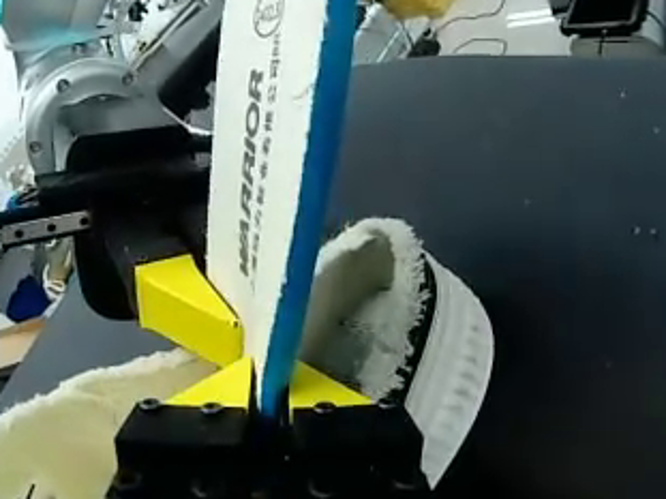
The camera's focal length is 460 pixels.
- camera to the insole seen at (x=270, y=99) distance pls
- 8.9 centimetres.
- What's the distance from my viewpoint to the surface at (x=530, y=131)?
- 19.9 centimetres.
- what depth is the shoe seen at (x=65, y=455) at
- 10.3 centimetres.
